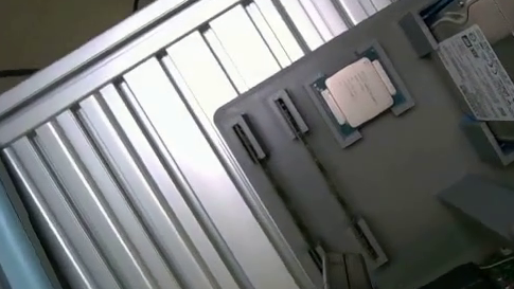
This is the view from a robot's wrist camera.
Is the width of the square silver processor chip shorter than 3.9in?
Answer: Yes
Horizontally speaking, does the square silver processor chip need to move left or right to be in the middle of the image?
Answer: left
